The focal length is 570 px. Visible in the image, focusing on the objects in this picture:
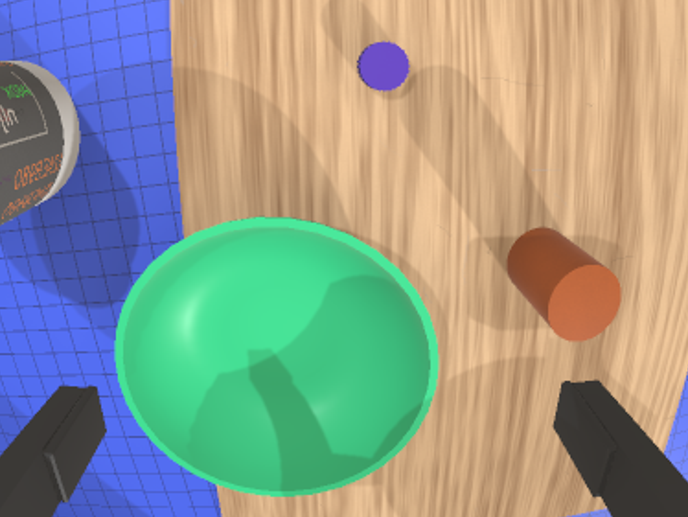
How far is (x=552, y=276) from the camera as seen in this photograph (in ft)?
0.586

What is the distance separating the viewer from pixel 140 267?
0.699ft

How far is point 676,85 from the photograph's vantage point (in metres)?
0.197

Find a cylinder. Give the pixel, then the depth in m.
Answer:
(563, 284), 0.174 m

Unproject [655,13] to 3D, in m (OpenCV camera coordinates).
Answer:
(0.125, -0.093, 0.187)

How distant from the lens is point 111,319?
0.721 feet

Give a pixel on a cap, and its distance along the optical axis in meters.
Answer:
[383, 67], 0.179 meters

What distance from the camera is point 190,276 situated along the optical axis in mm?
200

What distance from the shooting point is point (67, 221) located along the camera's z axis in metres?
0.205

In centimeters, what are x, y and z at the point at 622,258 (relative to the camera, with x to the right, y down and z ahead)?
(11.7, 0.2, 22.0)

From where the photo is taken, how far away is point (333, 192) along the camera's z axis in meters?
0.205

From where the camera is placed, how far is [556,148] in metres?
0.203

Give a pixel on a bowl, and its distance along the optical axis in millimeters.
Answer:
[276, 356], 221 millimeters
